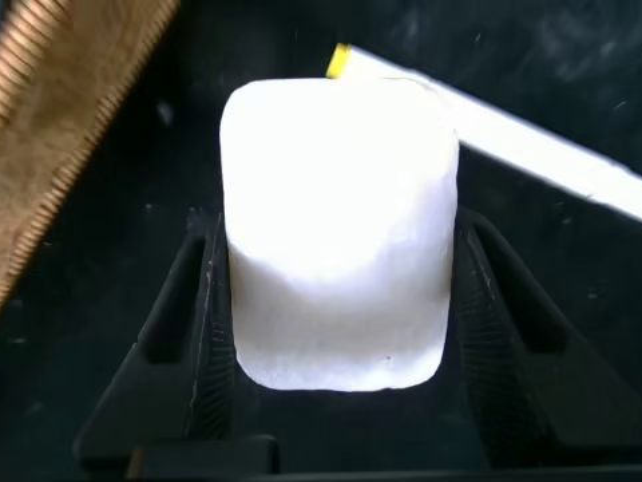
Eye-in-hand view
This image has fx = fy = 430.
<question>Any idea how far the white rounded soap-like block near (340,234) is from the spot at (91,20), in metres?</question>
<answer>0.093m.</answer>
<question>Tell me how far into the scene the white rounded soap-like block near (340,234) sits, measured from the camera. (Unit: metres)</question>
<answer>0.102m.</answer>
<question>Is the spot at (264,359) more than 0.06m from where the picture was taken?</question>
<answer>Yes.</answer>
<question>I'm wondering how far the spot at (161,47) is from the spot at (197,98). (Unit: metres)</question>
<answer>0.023m.</answer>
